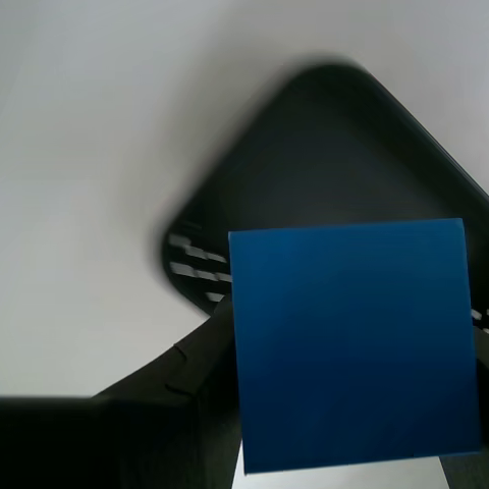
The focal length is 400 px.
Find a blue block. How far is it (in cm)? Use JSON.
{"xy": [354, 307], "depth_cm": 6.9}
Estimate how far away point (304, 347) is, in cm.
6.8
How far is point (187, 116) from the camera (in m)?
0.226
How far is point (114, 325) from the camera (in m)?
0.282
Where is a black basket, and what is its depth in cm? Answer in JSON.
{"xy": [344, 153], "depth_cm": 23.5}
